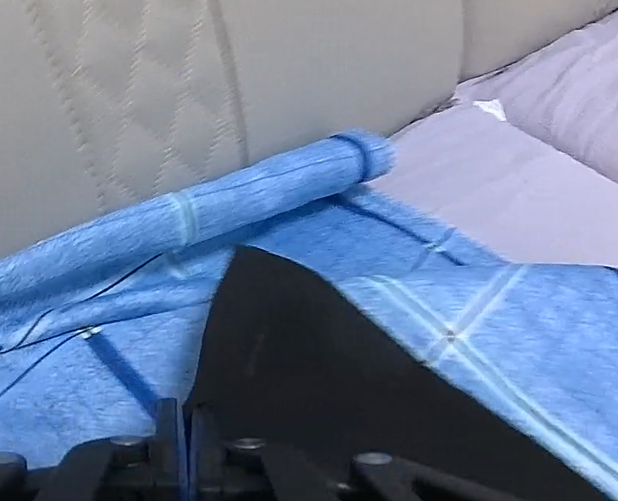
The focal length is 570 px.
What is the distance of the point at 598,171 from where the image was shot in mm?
459

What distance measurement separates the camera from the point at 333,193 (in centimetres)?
31.5

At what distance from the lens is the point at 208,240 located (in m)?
0.282

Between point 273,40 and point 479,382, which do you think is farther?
point 273,40

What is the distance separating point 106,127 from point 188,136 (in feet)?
0.148

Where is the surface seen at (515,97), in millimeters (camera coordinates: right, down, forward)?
(203, -145, 525)

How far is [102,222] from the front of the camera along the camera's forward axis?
0.238 m

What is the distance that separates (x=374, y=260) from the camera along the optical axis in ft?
0.989

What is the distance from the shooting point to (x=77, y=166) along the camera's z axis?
9.11 inches

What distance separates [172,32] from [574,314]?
223 millimetres

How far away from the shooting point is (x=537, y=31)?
56.7 centimetres

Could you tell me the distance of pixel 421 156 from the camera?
1.352 ft

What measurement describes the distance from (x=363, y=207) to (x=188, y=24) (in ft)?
0.481

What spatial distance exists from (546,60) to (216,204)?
46.6 cm

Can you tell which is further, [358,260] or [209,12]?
[358,260]

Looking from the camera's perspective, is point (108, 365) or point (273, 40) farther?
point (273, 40)

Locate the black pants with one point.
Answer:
(296,339)

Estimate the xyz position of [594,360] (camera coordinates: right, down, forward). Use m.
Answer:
(0.133, 0.047, 0.242)
